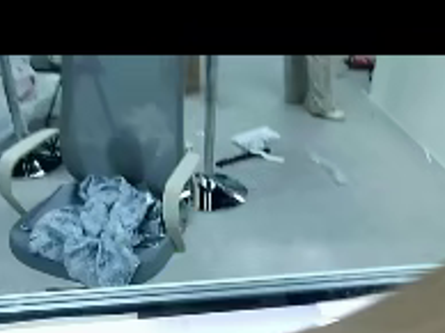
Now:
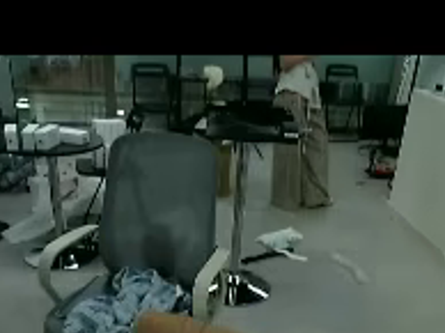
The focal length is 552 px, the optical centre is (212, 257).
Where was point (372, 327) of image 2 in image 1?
[350, 229]
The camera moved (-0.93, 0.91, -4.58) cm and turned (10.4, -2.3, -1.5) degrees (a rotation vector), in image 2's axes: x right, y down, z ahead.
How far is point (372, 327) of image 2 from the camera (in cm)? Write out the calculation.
Same point in image 1: (350, 229)
Lens distortion: small
With the camera's turn undone = (350, 229) rotated by (-10.4, 2.3, 1.5) degrees = (374, 334)
Disparity in y = 334 - 327 = 7 px, too small to triangulate
Depth by eye ~ 115.1 cm
